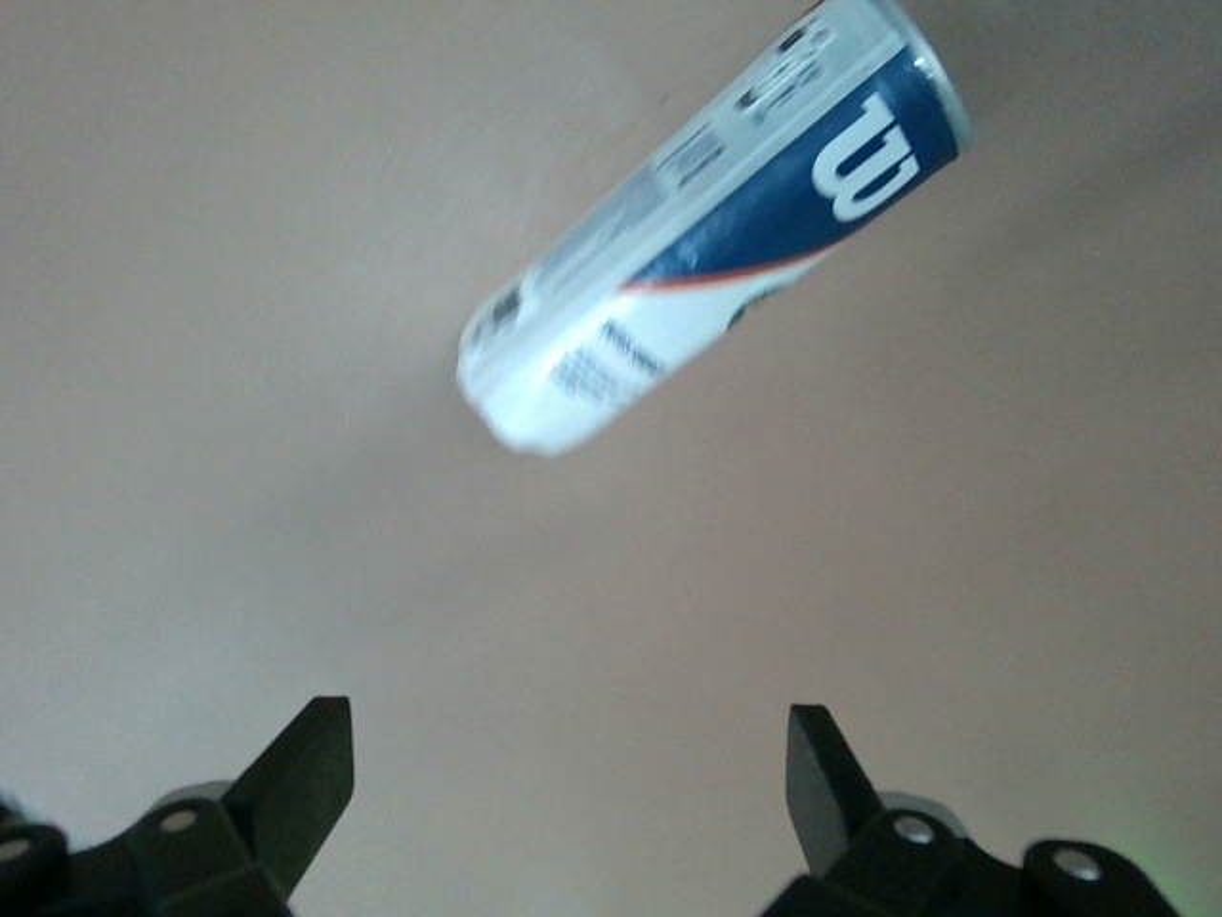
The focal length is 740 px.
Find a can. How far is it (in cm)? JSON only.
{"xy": [846, 113], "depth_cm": 23.6}
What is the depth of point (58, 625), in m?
0.513
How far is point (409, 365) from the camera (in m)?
0.380
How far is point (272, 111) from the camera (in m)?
0.328
